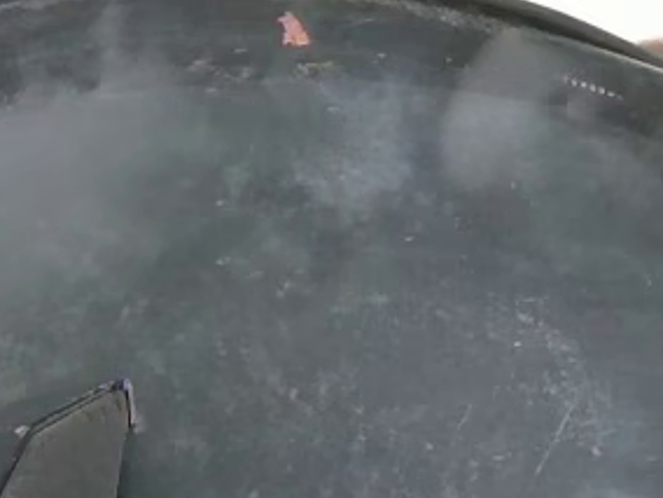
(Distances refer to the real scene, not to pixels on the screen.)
* **point-to-point distance the spot at column 229, row 323–the spot at column 603, row 407:** 0.047 metres
* **camera-to-spot at column 465, row 496 distance:** 0.100 metres
* **the spot at column 141, row 78/the spot at column 187, row 358 farther from lens:** the spot at column 141, row 78
* **the spot at column 229, row 323 z distance from camera:** 0.116 metres
* **3D dist the spot at column 187, row 358 to the spot at column 596, row 384:** 0.050 metres
* **viewer distance to the spot at column 201, row 466:** 0.104 metres
* **the spot at column 596, row 384 camera distance:** 0.108 metres
* **the spot at column 141, row 78 / the spot at column 201, row 466 distance:** 0.065 metres
